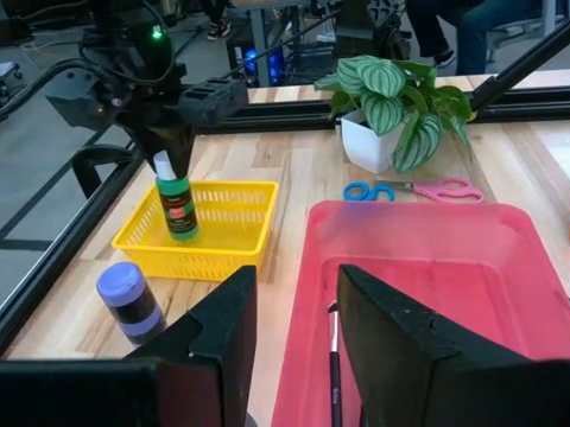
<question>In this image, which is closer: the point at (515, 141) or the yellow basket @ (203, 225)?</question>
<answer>The yellow basket @ (203, 225).</answer>
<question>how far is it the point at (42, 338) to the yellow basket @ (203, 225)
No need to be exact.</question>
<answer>20 centimeters.</answer>
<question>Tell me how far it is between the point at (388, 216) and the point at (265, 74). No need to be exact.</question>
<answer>179 centimeters.</answer>
